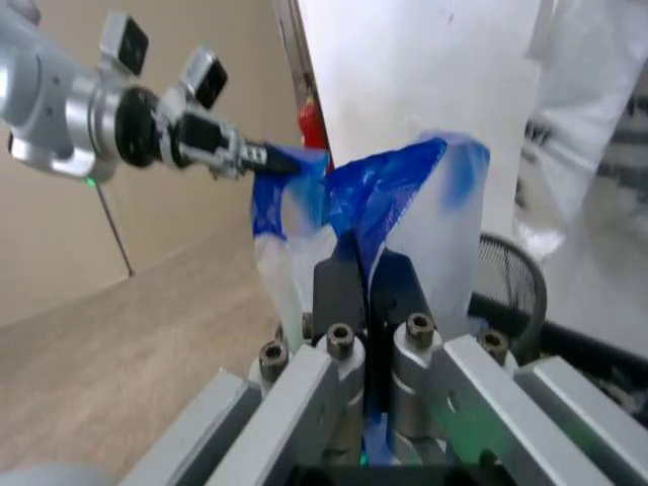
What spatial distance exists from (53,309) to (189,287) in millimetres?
1276

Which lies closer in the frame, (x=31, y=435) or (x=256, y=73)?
(x=31, y=435)

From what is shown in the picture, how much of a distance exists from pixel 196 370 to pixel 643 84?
3.253 feet

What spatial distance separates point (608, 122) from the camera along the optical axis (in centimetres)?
35.7

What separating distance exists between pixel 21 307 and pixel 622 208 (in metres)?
2.844

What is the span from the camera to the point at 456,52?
527 mm

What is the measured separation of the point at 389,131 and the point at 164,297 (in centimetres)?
127.3

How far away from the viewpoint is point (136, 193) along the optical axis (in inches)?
82.19

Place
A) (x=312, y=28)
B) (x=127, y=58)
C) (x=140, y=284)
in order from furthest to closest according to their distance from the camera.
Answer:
(x=140, y=284) > (x=312, y=28) > (x=127, y=58)

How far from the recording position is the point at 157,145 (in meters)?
0.344

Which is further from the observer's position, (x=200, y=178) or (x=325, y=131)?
(x=200, y=178)

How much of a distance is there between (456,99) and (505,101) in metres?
0.094

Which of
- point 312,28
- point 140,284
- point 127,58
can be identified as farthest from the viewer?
point 140,284

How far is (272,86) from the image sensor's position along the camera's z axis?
227.5cm

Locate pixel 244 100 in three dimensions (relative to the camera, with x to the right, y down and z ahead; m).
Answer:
(-0.512, -0.742, 2.227)

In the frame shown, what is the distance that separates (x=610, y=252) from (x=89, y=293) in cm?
257.1

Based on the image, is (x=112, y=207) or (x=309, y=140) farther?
(x=112, y=207)

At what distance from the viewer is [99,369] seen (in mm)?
1167

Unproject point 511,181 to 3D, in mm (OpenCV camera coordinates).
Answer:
(297, -75, 503)

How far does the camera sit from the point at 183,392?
2.844 ft

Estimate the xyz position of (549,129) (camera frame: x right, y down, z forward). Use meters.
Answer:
(0.282, -0.108, 0.397)

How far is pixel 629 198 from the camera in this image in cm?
39.2

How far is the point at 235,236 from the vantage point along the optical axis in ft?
6.703
